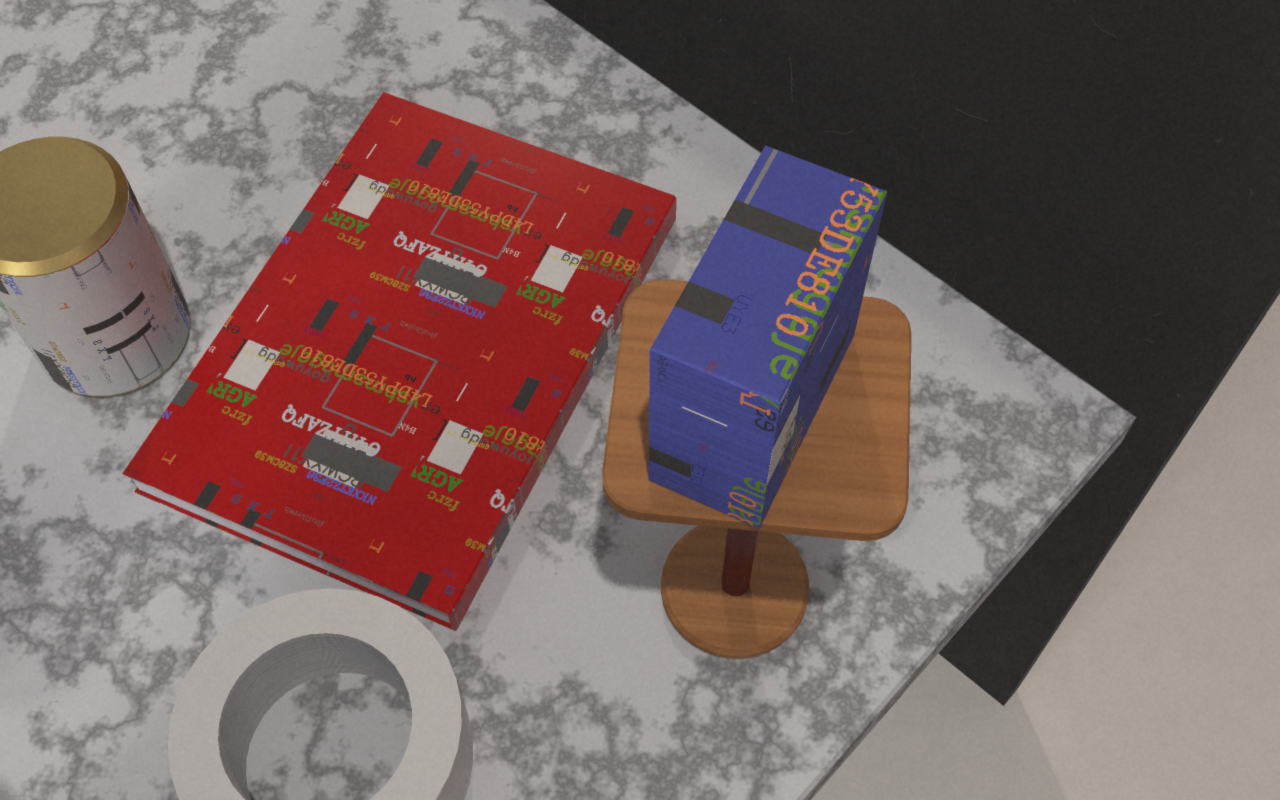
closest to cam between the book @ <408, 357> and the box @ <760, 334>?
box
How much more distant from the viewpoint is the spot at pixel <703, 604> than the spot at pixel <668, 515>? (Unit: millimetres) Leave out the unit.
159
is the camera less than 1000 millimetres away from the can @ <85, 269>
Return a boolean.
True
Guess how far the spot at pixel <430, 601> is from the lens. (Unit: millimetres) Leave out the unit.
653
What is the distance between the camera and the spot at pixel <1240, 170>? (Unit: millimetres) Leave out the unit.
738
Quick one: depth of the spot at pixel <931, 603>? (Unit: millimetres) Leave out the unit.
673
